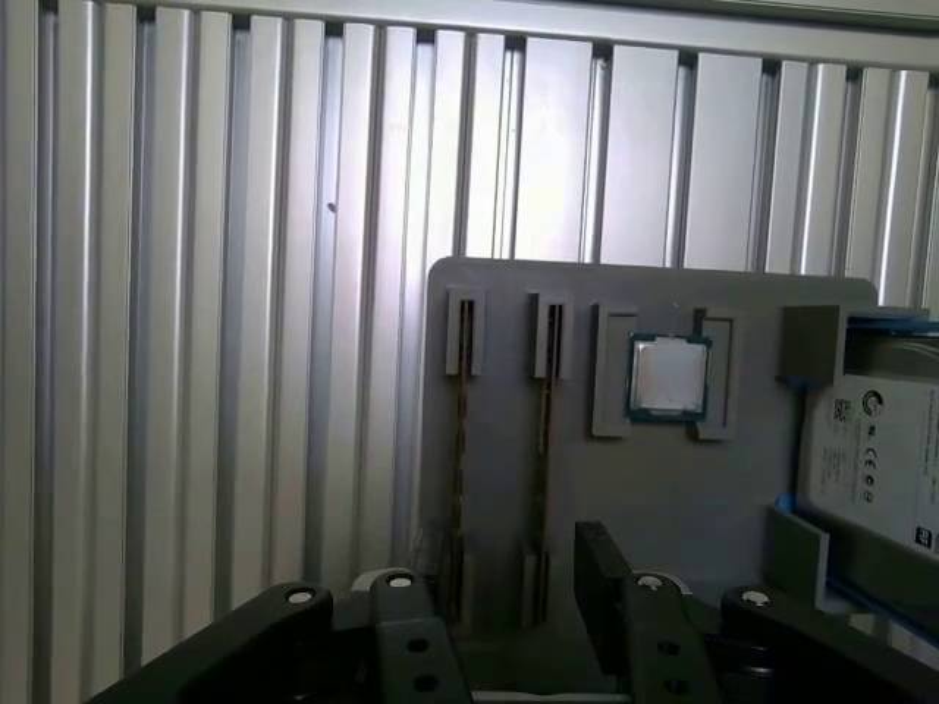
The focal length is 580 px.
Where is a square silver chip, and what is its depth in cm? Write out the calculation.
Position in the image: (669, 365)
Edge pixels: (666, 418), (671, 336)
Apparent span = √((671 - 666)² + (418 - 336)²) = 82 px
Physical span ≈ 3.5 cm
Depth = focal length · physical span / apparent span = 580 · 3.5 / 82 = 24.8 cm
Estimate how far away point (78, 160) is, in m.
0.246
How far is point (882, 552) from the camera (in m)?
0.212
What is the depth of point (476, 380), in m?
0.252
